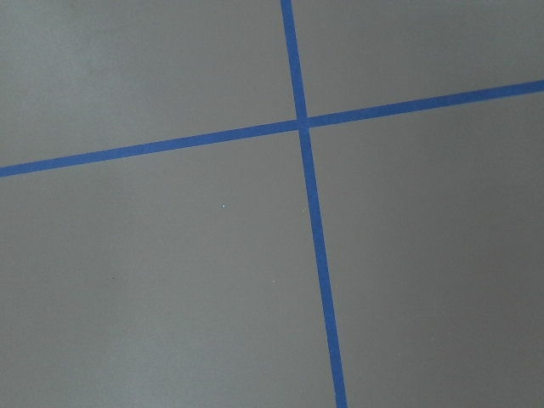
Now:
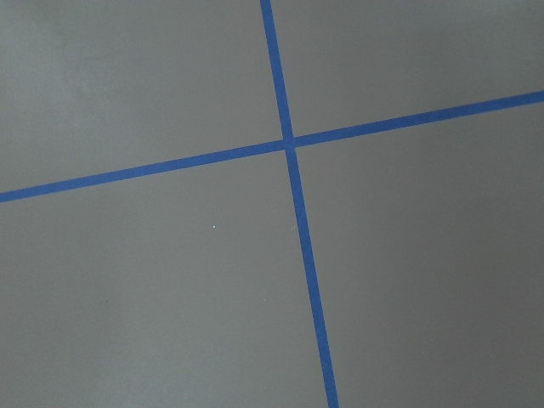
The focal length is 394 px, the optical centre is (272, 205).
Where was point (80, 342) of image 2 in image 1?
[85, 318]
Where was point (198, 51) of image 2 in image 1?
[212, 27]
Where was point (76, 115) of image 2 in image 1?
[86, 89]
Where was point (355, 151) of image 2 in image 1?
[370, 133]
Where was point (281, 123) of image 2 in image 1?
[295, 103]
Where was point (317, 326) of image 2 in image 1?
[325, 309]
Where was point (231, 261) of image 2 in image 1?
[240, 241]
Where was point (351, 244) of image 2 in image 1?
[362, 227]
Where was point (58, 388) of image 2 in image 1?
[62, 365]
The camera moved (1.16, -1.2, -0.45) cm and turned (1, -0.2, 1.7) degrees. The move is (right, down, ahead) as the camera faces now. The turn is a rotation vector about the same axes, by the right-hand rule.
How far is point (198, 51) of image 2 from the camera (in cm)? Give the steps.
In image 1: (212, 27)
Lens distortion: small
Without the rotation = (212, 27) rotated by (-1, 0.2, -1.7) degrees = (209, 37)
Parallax in y = 37 - 51 = -14 px
Pixels from centre = 37 - 205 = -168 px
Depth = (focal length * move down - pixels from centre * move ahead) / parallax = (394 * (-1.2) - (-168) * (-0.45)) / (-14) = (-472.8 - 75.6) / (-14) = -548.4 / (-14) = 39.2 cm
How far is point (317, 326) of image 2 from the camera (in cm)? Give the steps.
In image 1: (325, 309)
Lens distortion: small
Without the rotation = (325, 309) rotated by (-1, 0.2, -1.7) degrees = (330, 315)
Parallax in x = 330 - 317 = 13 px
Pixels from centre = 330 - 272 = 58 px
Depth = (focal length * move right - pixels from centre * move ahead) / parallax = (394 * 1.16 - 58 * (-0.45)) / 13 = (457.04 - (-26.1)) / 13 = 483.14 / 13 = 37.2 cm
